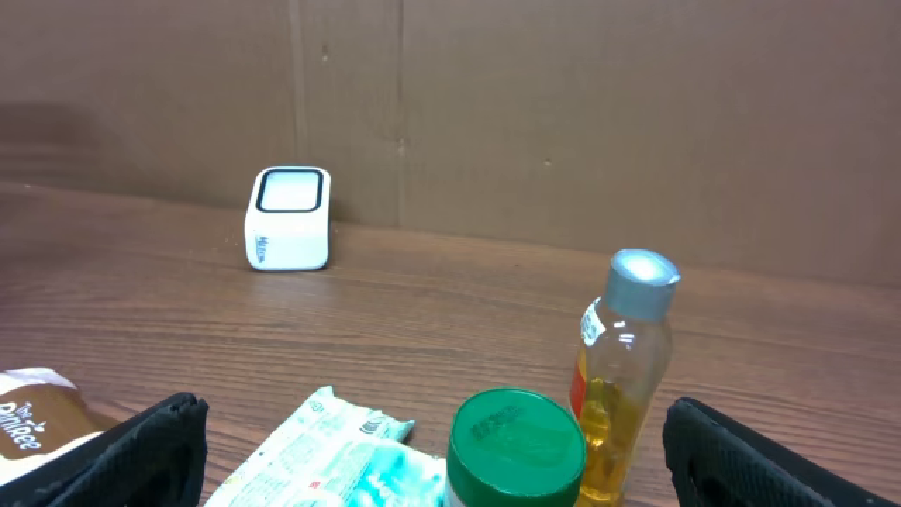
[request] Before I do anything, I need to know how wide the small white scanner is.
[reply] Approx. 3.5 inches.
